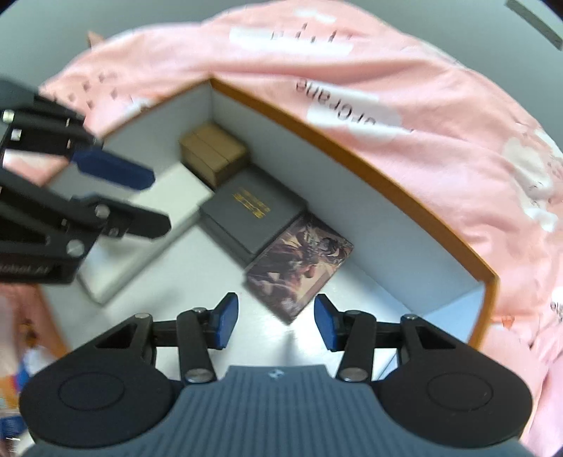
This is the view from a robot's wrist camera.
Question: What's the depth to the surface at (234, 209) (m)?
Answer: Approximately 0.220 metres

Question: From the camera, how far is the surface at (360, 166) (m)?
Answer: Approximately 0.166 metres

Question: Less than 0.09 metres from the camera: is that where the surface at (309, 229) is?
Answer: Nope

Question: how far away is the surface at (274, 262) from the camera in this shot
In m, please.
Answer: Approximately 0.206 metres

Question: Camera-to-surface at (93, 265) range (m)?
Answer: Approximately 0.192 metres

Question: distance camera the surface at (199, 96)
In m, please.
Answer: Approximately 0.210 metres

Question: So how far away from us is the surface at (230, 150) in this picture (m)?
Answer: Approximately 0.226 metres

